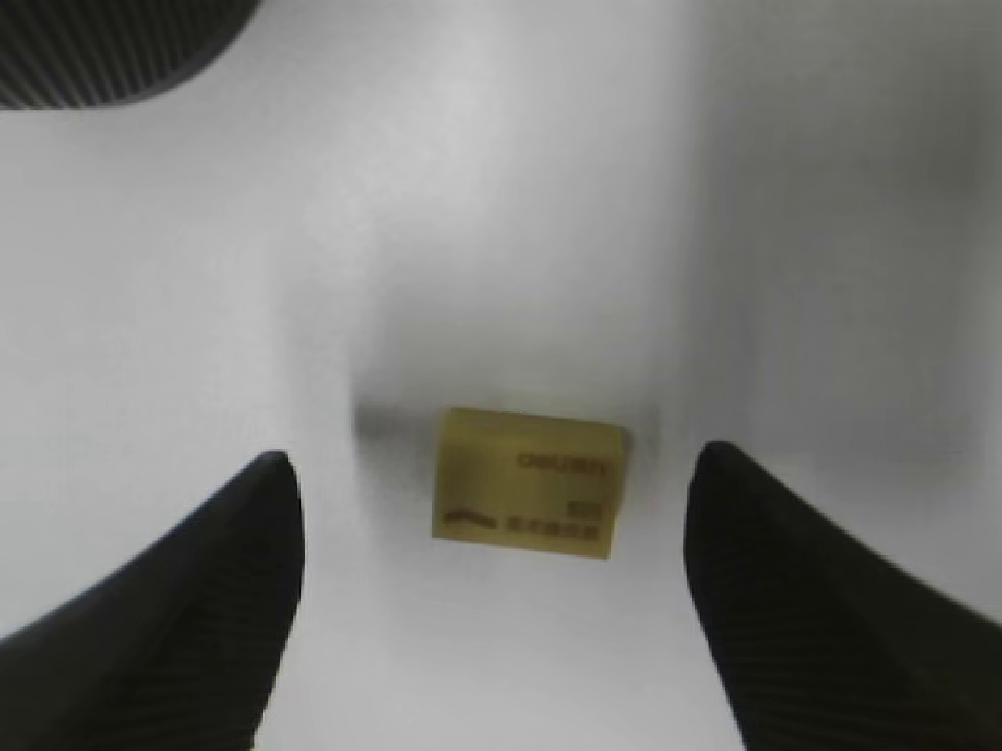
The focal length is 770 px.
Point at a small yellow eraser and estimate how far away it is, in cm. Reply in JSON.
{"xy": [526, 481], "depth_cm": 12.9}
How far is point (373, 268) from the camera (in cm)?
12.7
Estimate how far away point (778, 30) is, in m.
0.111
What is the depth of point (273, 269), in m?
0.129
